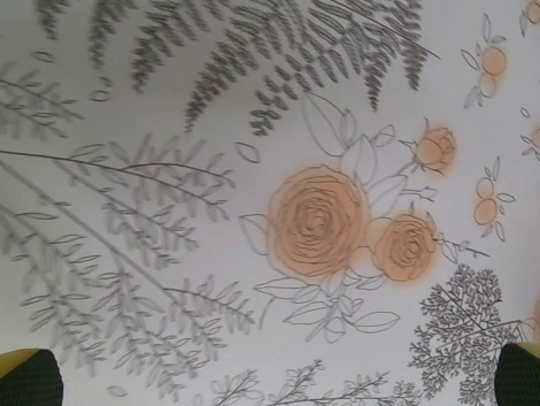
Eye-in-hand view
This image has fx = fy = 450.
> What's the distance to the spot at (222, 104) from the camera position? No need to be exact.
14 cm
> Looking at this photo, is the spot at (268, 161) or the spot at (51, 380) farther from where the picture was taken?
the spot at (268, 161)
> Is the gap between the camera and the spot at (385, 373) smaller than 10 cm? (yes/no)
no
